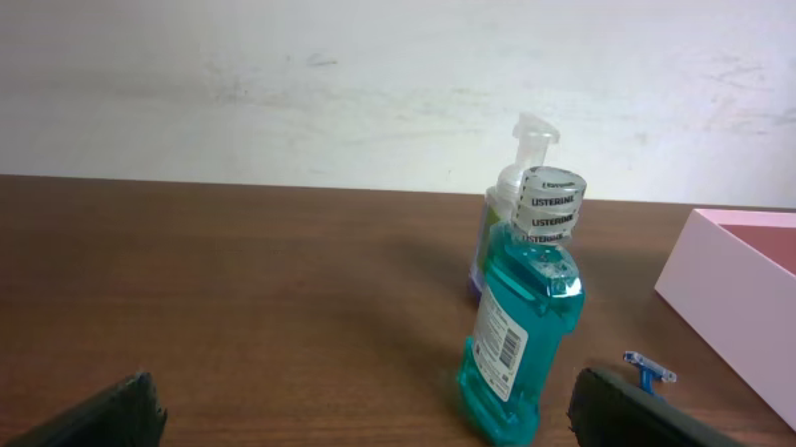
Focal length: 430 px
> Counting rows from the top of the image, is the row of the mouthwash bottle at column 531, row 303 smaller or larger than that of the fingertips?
Smaller.
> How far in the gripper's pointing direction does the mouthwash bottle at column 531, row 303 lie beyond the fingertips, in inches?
Around 4.6 in.
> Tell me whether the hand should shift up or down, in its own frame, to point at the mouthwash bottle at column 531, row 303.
Down.
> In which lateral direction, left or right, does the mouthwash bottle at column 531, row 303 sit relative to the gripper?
Right.
